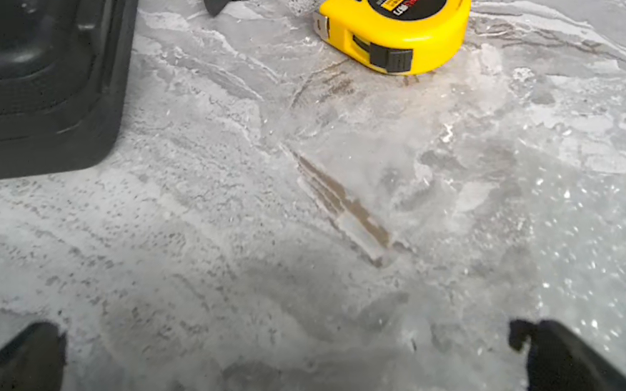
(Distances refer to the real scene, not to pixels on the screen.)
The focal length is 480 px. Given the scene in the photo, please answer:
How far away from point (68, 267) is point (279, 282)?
7.6 centimetres

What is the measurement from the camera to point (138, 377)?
161 mm

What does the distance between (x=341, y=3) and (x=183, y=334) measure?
0.452 ft

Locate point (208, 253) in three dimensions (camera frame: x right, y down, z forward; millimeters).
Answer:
(-38, 18, 178)

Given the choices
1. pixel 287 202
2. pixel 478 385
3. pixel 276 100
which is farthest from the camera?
pixel 276 100

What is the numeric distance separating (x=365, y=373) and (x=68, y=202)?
12.3 centimetres

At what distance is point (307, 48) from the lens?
223 millimetres

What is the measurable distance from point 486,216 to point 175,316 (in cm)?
11.4

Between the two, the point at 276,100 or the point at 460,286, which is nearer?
the point at 460,286

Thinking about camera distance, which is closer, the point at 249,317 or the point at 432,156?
the point at 249,317

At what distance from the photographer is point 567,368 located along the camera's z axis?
0.091 m

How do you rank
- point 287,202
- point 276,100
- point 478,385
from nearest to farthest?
point 478,385 → point 287,202 → point 276,100

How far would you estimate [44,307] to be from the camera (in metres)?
0.171

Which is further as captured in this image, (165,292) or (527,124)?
(527,124)

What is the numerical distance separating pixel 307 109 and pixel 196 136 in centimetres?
4.9

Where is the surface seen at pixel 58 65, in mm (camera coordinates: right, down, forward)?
(-84, -40, 151)

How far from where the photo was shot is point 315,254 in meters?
0.178

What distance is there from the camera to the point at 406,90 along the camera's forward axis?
0.211 meters

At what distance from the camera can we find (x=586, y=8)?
9.19 inches

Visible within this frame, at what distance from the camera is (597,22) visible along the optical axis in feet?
0.749

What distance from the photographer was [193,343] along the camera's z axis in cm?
16.5

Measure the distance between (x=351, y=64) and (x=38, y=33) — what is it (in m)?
0.129

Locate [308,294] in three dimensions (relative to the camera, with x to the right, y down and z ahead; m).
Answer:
(-0.002, 0.029, 0.172)
